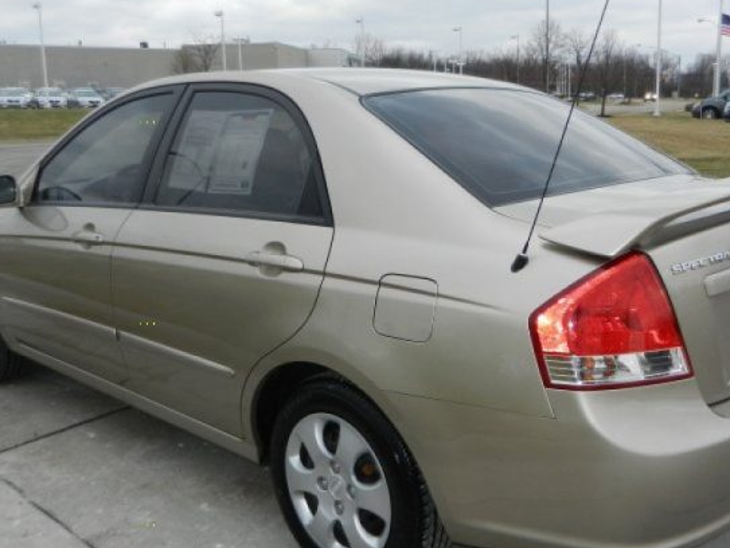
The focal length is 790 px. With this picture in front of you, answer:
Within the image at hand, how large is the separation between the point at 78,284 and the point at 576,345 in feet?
7.78

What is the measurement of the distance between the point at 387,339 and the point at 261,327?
56 cm

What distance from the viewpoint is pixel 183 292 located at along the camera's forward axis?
9.60ft

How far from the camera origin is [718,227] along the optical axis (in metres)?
2.18

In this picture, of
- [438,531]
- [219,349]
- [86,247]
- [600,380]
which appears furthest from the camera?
[86,247]

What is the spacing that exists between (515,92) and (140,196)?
164 centimetres

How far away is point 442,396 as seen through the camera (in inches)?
83.0

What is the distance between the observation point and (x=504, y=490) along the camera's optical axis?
6.85 feet

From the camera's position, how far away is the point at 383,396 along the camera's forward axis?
7.33 ft

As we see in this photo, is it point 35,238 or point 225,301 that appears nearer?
point 225,301

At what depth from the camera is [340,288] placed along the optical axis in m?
2.36

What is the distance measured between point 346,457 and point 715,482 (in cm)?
106

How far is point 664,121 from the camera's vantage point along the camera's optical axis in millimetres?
28396

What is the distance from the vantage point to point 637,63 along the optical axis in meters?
67.5

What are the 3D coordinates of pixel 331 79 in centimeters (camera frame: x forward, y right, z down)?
(292, -12, -72)

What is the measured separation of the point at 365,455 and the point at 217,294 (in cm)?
80

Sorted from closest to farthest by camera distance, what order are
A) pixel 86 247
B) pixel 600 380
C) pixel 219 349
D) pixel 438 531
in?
1. pixel 600 380
2. pixel 438 531
3. pixel 219 349
4. pixel 86 247

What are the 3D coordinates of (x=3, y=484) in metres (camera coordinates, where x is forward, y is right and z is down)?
(3.38, -1.49, 0.87)

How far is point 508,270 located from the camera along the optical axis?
2.04m

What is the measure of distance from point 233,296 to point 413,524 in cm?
97

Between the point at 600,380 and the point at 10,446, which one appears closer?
the point at 600,380

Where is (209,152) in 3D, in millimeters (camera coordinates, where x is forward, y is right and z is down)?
(3089, -603, -473)
